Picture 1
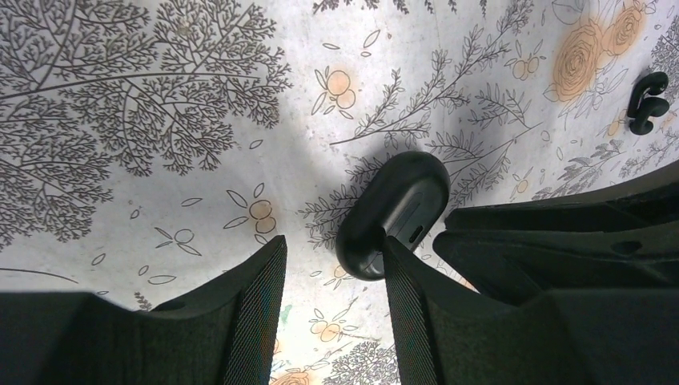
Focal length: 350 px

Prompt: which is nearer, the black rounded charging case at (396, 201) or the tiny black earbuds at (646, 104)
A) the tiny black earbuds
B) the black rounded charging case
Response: B

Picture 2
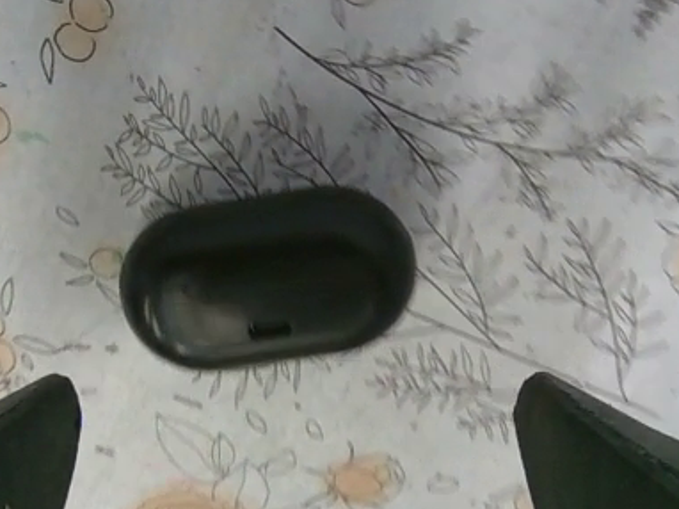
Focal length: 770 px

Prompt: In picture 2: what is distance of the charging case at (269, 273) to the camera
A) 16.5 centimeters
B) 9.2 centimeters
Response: A

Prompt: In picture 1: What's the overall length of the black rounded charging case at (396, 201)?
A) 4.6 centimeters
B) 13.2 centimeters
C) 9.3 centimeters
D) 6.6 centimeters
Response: D

